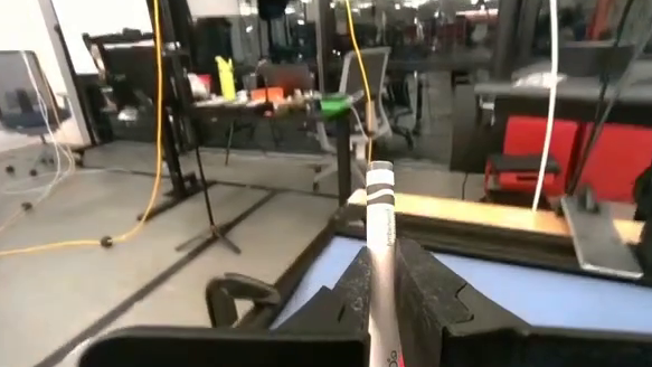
Assess if the silver-grey crayon @ [380, 229] is at a larger distance from the camera than pixel [9, 17].
no
What's farther from the viewpoint: pixel [45, 182] or pixel [558, 229]?
pixel [45, 182]
Which would the camera see as farther away: pixel [598, 50] or pixel [400, 122]?
pixel [400, 122]
How far is pixel [49, 196] from where the picture was taken in feet? Number only.
9.8
